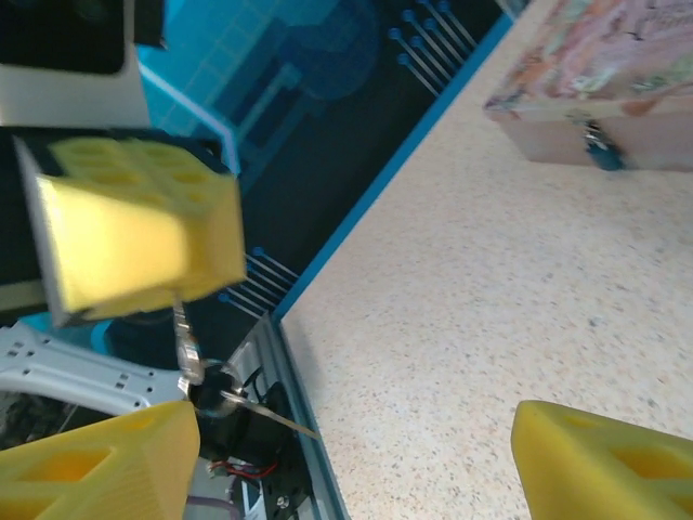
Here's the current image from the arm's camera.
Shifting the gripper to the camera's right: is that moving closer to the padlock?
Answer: yes
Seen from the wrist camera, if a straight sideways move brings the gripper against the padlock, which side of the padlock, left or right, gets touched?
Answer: left
